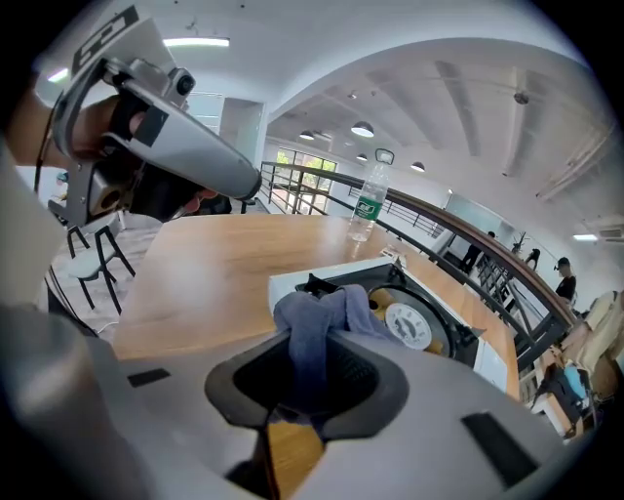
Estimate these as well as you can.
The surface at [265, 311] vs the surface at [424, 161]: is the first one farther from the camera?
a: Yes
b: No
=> b
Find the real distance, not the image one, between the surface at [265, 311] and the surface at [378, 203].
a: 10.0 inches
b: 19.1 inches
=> b
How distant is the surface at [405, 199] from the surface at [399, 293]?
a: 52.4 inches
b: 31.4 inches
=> b
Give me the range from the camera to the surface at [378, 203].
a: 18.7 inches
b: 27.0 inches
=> a
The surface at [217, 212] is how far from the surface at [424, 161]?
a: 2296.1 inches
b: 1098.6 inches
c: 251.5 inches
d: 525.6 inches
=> c
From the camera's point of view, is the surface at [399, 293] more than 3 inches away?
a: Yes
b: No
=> a
